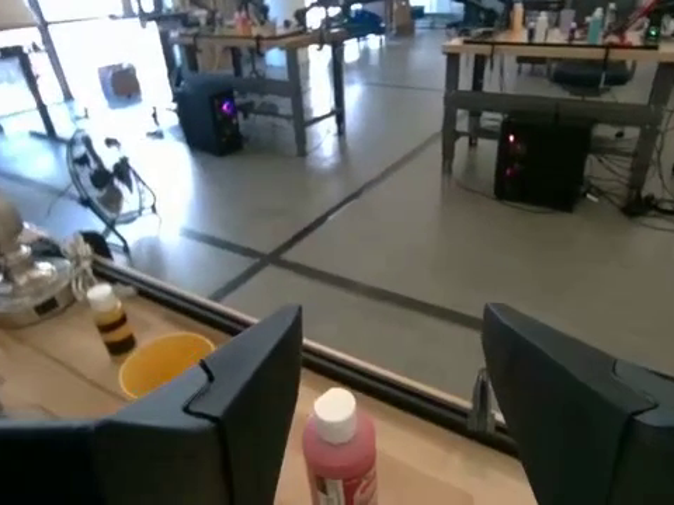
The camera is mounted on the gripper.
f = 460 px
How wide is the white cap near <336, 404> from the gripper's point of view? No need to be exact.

approx. 3 centimetres

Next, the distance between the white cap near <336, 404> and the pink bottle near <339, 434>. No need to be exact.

approx. 2 centimetres

